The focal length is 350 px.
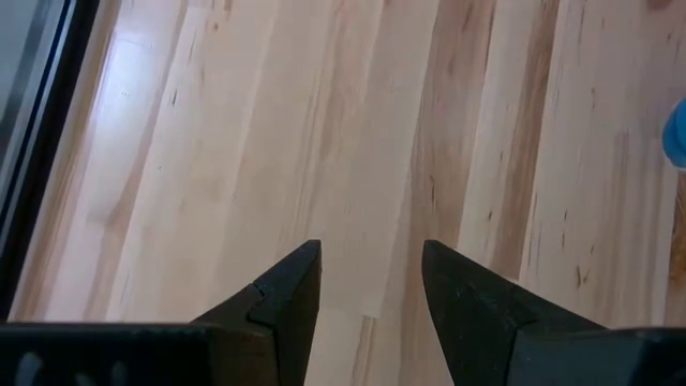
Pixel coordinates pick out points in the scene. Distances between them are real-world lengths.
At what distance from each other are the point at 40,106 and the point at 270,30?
0.220 meters

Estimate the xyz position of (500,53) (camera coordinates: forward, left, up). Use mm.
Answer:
(261, -117, 108)

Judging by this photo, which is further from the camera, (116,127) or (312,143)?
(116,127)

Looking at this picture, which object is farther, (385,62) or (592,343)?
(385,62)

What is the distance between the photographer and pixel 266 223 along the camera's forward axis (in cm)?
27.4

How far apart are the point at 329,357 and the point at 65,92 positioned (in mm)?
335

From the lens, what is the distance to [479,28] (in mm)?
266

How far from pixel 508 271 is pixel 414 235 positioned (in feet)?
0.226

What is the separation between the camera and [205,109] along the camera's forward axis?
29.6cm

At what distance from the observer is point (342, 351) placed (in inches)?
9.91

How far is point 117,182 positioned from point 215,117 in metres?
0.106

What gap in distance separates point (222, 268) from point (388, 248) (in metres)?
0.132

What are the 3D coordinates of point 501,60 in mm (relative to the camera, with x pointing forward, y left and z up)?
(260, -118, 102)

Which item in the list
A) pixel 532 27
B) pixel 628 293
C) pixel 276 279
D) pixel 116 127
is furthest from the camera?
pixel 116 127

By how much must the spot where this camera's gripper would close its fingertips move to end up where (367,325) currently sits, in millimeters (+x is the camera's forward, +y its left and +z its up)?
(142, -6, -75)

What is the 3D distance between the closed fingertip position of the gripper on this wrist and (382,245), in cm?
14.9

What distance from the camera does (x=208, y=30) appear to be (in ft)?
1.005

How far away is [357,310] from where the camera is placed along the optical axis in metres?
0.254

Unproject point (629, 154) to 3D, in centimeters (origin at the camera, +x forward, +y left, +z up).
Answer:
(23.6, -19.6, 2.8)

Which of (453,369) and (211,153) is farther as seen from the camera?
(211,153)

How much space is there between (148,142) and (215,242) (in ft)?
0.364

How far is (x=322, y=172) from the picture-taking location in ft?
0.892

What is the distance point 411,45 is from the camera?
27.4cm

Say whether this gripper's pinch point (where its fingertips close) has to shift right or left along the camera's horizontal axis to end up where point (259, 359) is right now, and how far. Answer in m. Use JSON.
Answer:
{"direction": "left", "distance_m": 0.022}

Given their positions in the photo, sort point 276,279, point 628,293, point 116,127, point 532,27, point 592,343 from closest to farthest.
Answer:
point 592,343 < point 276,279 < point 628,293 < point 532,27 < point 116,127

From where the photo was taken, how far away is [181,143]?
11.65 inches

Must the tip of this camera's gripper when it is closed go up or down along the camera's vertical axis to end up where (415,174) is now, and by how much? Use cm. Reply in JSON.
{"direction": "up", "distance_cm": 3.5}
